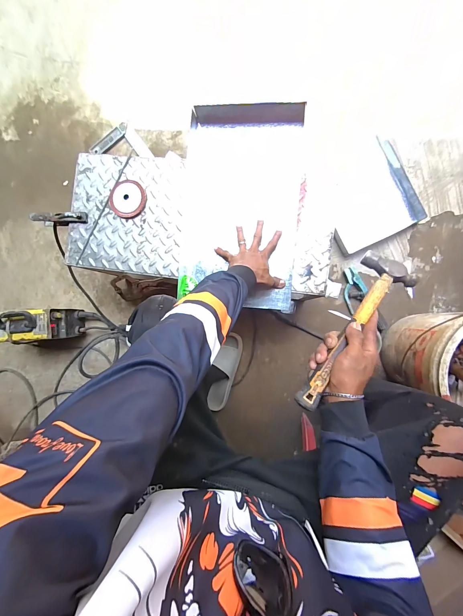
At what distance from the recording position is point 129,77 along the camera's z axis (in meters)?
0.97

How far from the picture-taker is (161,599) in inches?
6.43

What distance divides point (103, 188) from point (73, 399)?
0.62m

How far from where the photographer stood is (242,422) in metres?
0.92

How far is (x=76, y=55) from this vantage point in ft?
3.29

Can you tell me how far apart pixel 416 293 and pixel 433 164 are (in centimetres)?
42.6

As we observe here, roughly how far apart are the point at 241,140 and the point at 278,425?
0.88 metres

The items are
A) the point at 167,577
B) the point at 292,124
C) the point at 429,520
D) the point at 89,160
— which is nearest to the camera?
the point at 167,577

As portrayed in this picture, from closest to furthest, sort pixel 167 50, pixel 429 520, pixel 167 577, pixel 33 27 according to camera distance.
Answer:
pixel 167 577
pixel 429 520
pixel 167 50
pixel 33 27

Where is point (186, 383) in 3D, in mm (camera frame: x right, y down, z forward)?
(-48, 81, 270)

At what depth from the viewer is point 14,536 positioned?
0.12 m

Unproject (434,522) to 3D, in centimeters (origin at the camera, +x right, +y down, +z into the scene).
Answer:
(27.3, 28.8, 33.9)

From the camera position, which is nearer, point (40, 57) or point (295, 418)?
point (295, 418)

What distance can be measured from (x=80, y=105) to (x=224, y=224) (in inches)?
36.19

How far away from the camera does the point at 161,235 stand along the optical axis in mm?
640

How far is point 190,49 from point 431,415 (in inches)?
52.67

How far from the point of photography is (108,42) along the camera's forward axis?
3.239 feet

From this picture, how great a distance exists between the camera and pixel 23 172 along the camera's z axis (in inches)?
40.52

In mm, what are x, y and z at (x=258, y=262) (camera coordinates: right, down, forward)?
(56, -95, 519)

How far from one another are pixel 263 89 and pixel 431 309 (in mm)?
957

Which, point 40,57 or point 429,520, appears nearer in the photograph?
point 429,520

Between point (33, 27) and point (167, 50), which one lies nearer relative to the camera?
point (167, 50)

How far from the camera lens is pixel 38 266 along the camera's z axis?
40.07 inches
